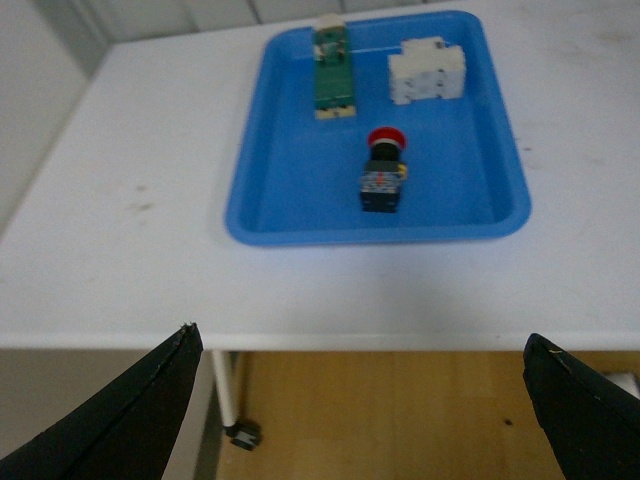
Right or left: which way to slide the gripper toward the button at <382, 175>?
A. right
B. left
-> A
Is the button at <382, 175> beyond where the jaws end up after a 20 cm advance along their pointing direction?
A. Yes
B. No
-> A
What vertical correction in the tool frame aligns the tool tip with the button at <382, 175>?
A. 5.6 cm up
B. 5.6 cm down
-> B
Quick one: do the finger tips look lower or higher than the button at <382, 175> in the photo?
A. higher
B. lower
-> B
